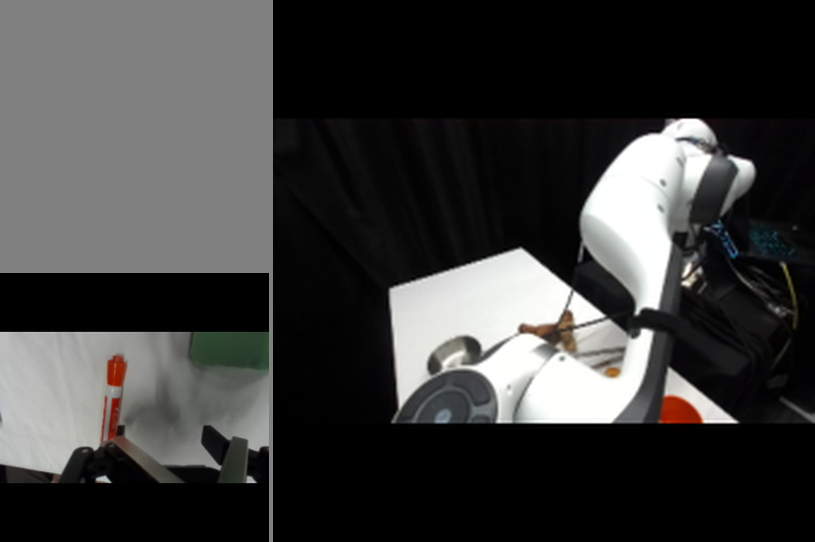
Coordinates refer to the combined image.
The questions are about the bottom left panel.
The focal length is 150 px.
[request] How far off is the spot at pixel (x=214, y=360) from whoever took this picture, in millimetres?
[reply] about 127mm
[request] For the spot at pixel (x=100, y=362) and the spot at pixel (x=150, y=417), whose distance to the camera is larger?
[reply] the spot at pixel (x=150, y=417)
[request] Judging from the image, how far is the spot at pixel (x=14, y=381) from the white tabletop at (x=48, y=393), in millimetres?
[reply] about 36mm
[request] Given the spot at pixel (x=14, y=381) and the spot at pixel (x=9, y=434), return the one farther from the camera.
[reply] the spot at pixel (x=9, y=434)
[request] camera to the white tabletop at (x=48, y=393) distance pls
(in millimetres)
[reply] about 164mm
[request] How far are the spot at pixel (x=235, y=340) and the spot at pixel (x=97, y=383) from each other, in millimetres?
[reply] about 129mm
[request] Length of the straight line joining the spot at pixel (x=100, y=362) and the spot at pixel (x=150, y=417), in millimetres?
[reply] about 85mm
